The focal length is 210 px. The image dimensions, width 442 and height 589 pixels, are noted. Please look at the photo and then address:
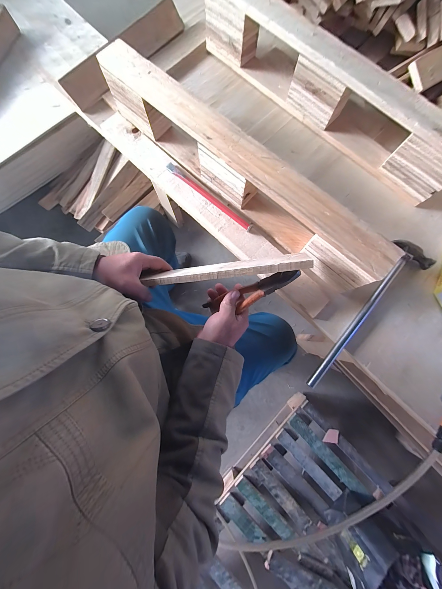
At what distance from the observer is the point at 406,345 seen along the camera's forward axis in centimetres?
40.7

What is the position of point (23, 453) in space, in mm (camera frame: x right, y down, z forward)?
(-137, 110, 144)

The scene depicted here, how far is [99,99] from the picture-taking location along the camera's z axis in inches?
20.20

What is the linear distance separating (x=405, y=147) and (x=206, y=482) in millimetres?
685

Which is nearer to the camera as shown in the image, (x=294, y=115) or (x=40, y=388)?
(x=40, y=388)

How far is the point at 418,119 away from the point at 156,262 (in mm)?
545

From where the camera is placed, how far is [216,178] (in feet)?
1.396

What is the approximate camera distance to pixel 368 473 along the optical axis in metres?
0.802

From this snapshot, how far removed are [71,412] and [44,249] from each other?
10.23 inches

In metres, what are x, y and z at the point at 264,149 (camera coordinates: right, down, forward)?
(0.075, -0.254, 0.362)

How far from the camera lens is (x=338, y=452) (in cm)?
82.3

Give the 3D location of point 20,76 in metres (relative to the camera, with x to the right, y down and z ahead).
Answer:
(-0.939, -1.023, 0.973)

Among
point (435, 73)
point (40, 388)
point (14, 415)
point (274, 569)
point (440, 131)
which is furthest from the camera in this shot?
point (274, 569)

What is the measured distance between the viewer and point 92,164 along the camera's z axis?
1.046 m

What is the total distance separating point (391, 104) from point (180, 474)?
27.96 inches

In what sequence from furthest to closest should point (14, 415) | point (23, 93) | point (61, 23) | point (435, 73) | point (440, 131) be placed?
point (61, 23), point (23, 93), point (435, 73), point (440, 131), point (14, 415)

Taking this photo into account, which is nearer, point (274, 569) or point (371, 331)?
point (371, 331)

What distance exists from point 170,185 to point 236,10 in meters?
0.406

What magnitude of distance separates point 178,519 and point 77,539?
127 mm

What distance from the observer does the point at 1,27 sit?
3.179ft

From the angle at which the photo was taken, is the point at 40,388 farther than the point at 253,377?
No

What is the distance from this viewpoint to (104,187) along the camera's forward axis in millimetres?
950

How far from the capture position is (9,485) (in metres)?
0.128
